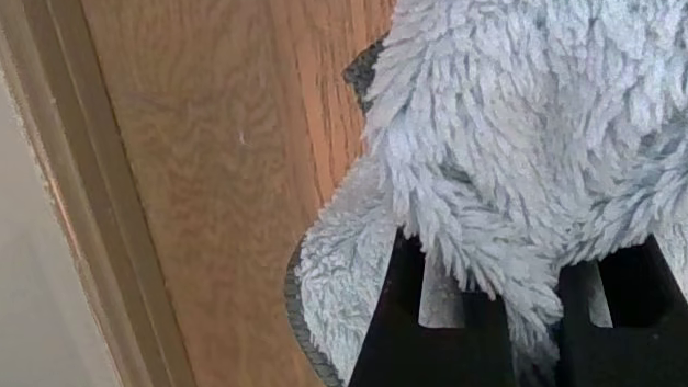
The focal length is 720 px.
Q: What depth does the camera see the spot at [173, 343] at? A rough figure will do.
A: I'd say 63 cm.
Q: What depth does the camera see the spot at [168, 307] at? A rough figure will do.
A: I'd say 61 cm.
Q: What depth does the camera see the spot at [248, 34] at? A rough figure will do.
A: I'd say 48 cm.
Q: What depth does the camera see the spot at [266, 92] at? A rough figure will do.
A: I'd say 50 cm.
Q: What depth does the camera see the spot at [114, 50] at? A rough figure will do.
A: I'd say 50 cm.
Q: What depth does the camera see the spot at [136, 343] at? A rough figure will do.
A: I'd say 57 cm.
